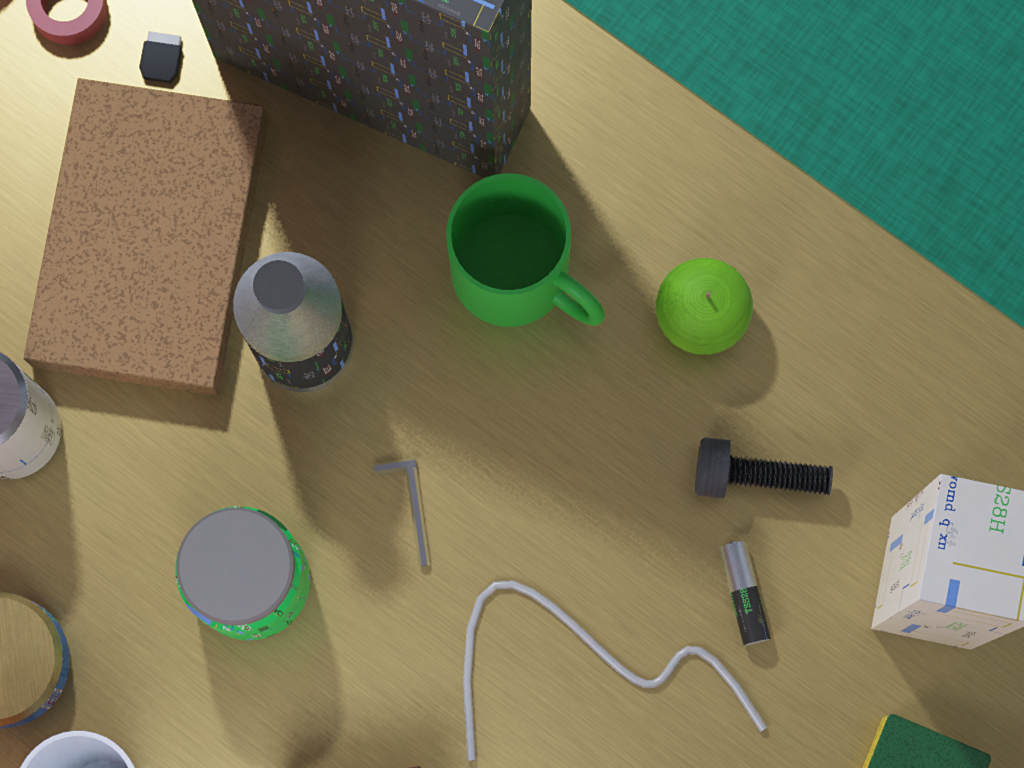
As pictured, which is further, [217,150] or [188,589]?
[217,150]

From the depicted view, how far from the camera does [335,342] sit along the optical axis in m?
1.56

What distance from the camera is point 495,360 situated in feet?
5.43

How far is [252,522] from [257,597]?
46 millimetres

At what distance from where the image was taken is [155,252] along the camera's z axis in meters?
1.64

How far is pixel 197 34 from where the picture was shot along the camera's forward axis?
1.70 metres

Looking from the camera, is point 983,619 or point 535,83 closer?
point 983,619

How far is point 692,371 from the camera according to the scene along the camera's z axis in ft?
5.42

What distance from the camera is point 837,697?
161.4 cm

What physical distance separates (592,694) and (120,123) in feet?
1.59

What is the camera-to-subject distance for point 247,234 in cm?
166.9

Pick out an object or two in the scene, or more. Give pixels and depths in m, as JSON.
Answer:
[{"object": "mug", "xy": [514, 253], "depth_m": 1.664}, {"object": "plug", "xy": [161, 57], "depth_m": 1.684}]

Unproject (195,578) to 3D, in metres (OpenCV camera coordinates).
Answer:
(-0.193, 0.119, 1.535)

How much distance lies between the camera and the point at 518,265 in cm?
166.2

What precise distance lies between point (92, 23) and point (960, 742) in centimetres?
73.6

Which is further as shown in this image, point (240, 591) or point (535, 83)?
point (535, 83)

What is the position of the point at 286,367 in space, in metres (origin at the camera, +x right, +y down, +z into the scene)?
(-0.140, -0.010, 1.565)

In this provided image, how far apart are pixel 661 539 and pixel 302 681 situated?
0.25 meters
